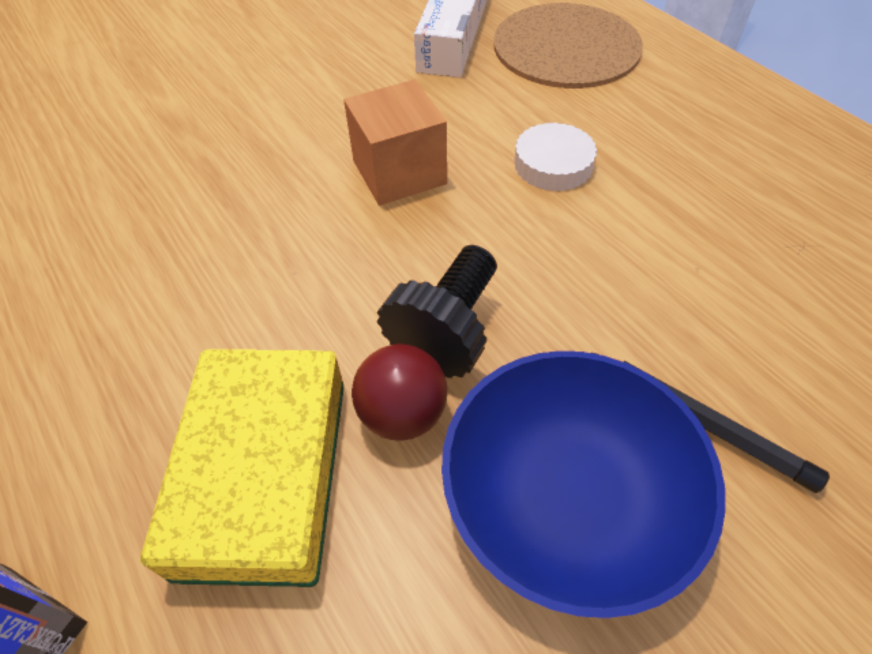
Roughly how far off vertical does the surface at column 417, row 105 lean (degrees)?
90°

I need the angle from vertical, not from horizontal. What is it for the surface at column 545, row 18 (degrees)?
90°

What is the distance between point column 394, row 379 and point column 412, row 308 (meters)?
0.031 metres

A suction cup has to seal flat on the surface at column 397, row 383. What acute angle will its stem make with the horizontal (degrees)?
70°

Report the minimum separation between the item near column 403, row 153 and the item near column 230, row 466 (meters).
0.116 metres

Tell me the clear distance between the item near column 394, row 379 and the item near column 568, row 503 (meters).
0.007 metres

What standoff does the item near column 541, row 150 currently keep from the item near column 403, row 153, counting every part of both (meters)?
0.042 metres

